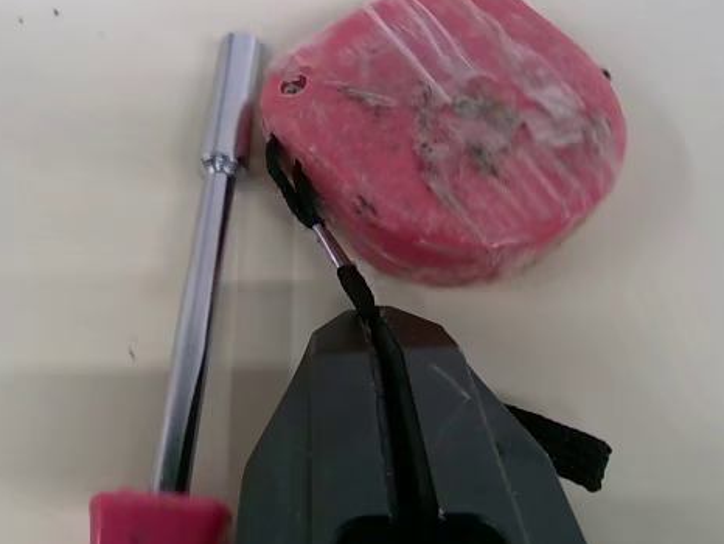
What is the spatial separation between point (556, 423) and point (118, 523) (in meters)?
0.067

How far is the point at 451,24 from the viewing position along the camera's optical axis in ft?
0.380

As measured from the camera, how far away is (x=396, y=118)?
0.104m

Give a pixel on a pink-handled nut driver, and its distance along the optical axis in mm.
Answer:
(202,314), 103 mm

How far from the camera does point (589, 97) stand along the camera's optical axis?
0.110 m

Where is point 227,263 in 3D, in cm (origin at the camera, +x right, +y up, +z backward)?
(-2.4, 0.1, -10.9)

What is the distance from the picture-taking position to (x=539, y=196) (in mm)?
101

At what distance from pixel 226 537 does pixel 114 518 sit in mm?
15

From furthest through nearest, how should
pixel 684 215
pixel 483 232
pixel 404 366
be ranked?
1. pixel 684 215
2. pixel 483 232
3. pixel 404 366

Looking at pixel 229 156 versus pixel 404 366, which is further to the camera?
pixel 229 156

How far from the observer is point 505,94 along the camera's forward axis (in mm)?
109

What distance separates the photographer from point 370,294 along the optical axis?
0.103m

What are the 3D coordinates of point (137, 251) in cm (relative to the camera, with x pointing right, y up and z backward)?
(-4.1, 0.4, -10.9)

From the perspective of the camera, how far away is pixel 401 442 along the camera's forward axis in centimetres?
6.9

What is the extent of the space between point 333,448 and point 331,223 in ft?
0.170

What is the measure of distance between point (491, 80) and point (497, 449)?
69mm

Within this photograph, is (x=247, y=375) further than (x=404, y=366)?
Yes

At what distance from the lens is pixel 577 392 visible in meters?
0.105
